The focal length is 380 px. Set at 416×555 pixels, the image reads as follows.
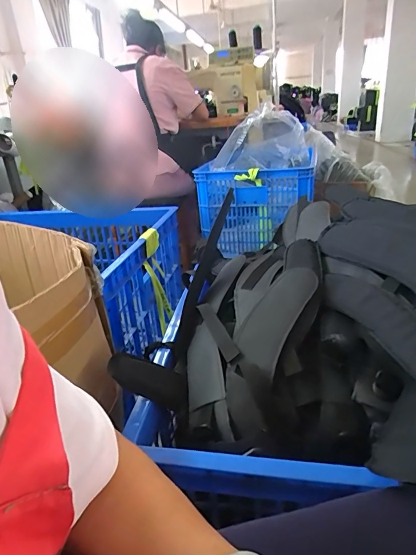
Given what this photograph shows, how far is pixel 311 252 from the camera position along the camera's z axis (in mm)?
680

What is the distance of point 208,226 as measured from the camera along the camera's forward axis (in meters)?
1.35

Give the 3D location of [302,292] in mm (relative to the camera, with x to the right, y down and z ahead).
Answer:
(153, 24, 611)

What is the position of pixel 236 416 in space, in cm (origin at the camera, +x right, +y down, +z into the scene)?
(4.1, 19.6, 53.3)

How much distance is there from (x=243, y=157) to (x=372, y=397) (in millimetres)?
937

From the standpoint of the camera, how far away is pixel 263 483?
0.46 m

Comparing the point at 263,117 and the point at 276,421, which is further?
the point at 263,117

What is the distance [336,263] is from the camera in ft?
2.19

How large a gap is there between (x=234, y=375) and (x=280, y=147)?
95.6 cm

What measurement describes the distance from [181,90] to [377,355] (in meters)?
1.32

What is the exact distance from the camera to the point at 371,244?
2.107 ft

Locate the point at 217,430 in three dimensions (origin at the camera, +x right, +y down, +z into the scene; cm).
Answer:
(1.3, 21.5, 53.0)

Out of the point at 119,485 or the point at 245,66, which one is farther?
the point at 245,66

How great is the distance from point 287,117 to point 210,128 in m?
0.44

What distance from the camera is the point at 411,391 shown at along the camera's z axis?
17.97 inches

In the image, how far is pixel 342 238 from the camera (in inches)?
26.92

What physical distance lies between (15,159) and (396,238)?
160.4cm

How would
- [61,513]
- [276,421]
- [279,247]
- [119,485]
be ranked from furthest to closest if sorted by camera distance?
[279,247] → [276,421] → [119,485] → [61,513]

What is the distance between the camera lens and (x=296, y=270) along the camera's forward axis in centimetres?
63.6

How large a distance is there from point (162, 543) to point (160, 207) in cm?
116.0

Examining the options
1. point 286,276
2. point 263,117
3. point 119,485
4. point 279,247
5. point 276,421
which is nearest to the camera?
point 119,485

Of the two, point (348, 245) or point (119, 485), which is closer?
point (119, 485)

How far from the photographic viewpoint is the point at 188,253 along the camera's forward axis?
180.5cm
